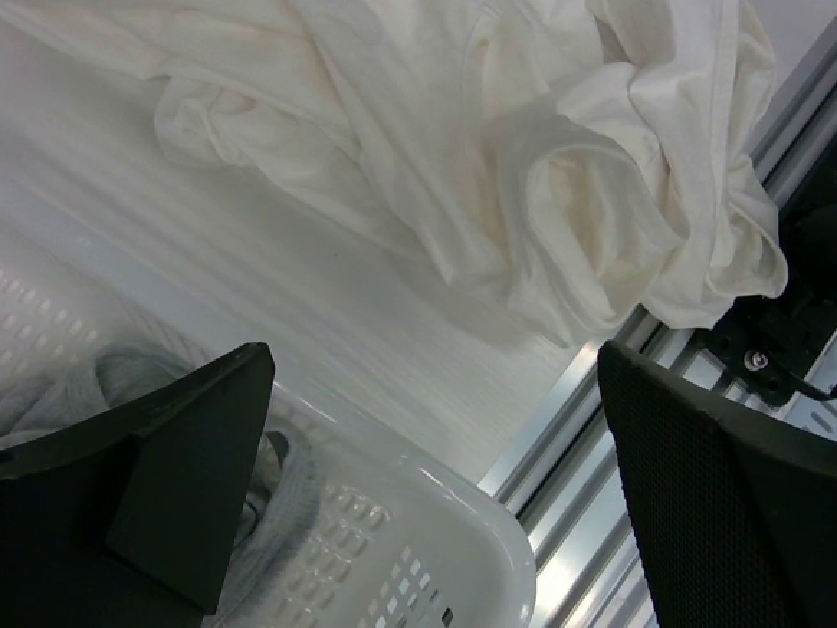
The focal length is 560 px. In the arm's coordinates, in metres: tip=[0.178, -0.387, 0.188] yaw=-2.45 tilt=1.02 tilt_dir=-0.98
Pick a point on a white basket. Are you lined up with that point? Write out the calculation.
White basket: pixel (410, 549)
Where the gripper would land if it went straight down: (384, 360)
Offset right in the picture ≈ 0.013 m
Offset up in the picture ≈ -0.097 m
Picture right, in the arm's axes = (cos(yaw), sin(yaw)) = (cos(-2.45), sin(-2.45)) = (-0.770, -0.638)
Picture up, in the arm's axes = (-sin(yaw), cos(yaw)) = (0.638, -0.770)
Move = offset right × picture right + offset up × picture up = 0.013 × (-0.770, -0.638) + (-0.097) × (0.638, -0.770) = (-0.072, 0.066) m
Target = tip + move = (0.178, -0.387) + (-0.072, 0.066) = (0.106, -0.321) m
Distance to move = √((-0.072)² + 0.066²) = 0.098 m
Lined up (within 0.02 m)? 0.098 ≥ 0.02, so no
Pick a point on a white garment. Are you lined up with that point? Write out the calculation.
White garment: pixel (426, 88)
Where the gripper would land if it went straight down: (384, 360)
Offset right in the picture ≈ 0.016 m
Offset up in the picture ≈ 0.135 m
Picture right, in the arm's axes = (cos(yaw), sin(yaw)) = (cos(-2.45), sin(-2.45)) = (-0.770, -0.638)
Picture up, in the arm's axes = (-sin(yaw), cos(yaw)) = (0.638, -0.770)
Move = offset right × picture right + offset up × picture up = 0.016 × (-0.770, -0.638) + 0.135 × (0.638, -0.770) = (0.074, -0.114) m
Target = tip + move = (0.178, -0.387) + (0.074, -0.114) = (0.252, -0.501) m
Distance to move = √(0.074² + (-0.114)²) = 0.136 m
Lined up (within 0.02 m)? 0.136 ≥ 0.02, so no
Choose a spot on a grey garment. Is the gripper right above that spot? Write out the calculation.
Grey garment: pixel (39, 405)
Where the gripper would land if it went straight down: (384, 360)
Offset right in the picture ≈ -0.161 m
Offset up in the picture ≈ -0.022 m
Picture right, in the arm's axes = (cos(yaw), sin(yaw)) = (cos(-2.45), sin(-2.45)) = (-0.770, -0.638)
Picture up, in the arm's axes = (-sin(yaw), cos(yaw)) = (0.638, -0.770)
Move = offset right × picture right + offset up × picture up = -0.161 × (-0.770, -0.638) + (-0.022) × (0.638, -0.770) = (0.110, 0.120) m
Target = tip + move = (0.178, -0.387) + (0.110, 0.120) = (0.288, -0.267) m
Distance to move = √(0.110² + 0.120²) = 0.163 m
Lined up (within 0.02 m)? 0.163 ≥ 0.02, so no
